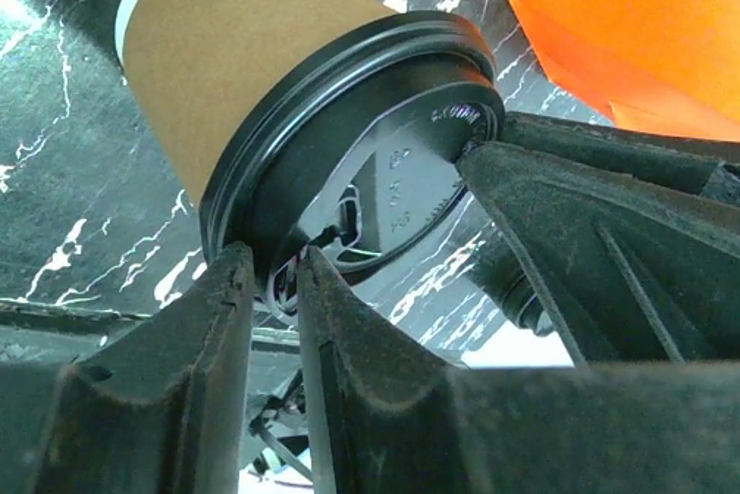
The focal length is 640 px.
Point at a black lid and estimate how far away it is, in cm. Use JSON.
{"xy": [332, 177], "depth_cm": 13.1}
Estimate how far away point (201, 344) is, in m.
0.087
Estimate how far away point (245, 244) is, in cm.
14.1
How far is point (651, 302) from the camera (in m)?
0.142
